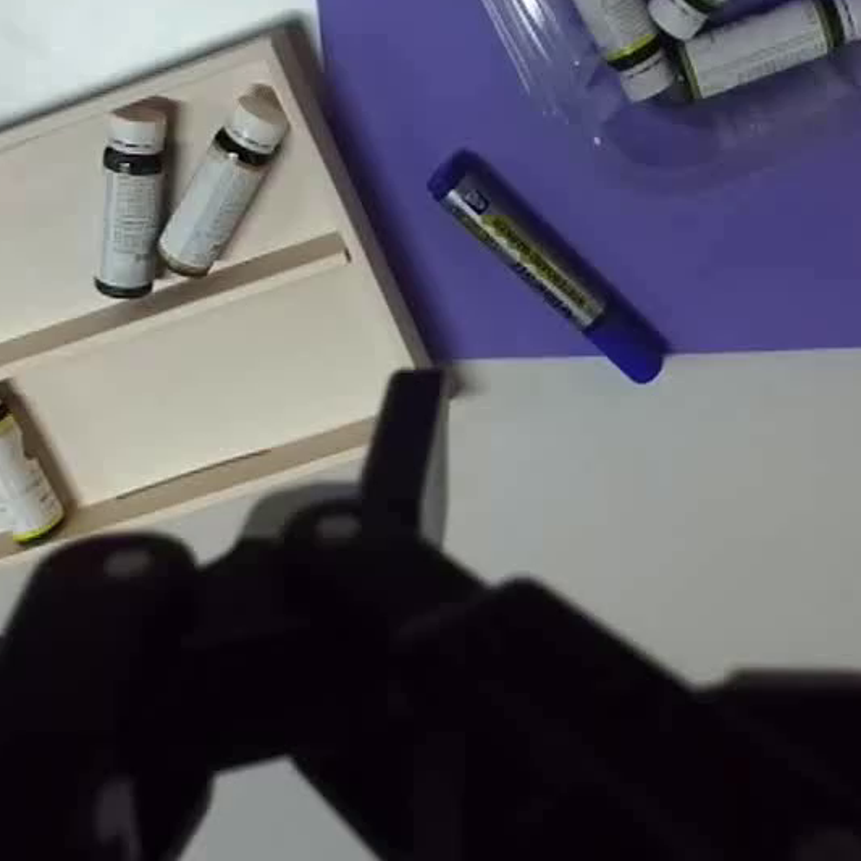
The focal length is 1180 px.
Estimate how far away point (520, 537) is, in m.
0.57
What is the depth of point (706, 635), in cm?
59.0
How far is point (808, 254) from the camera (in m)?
0.51
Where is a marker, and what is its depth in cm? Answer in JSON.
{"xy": [467, 188], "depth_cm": 47.7}
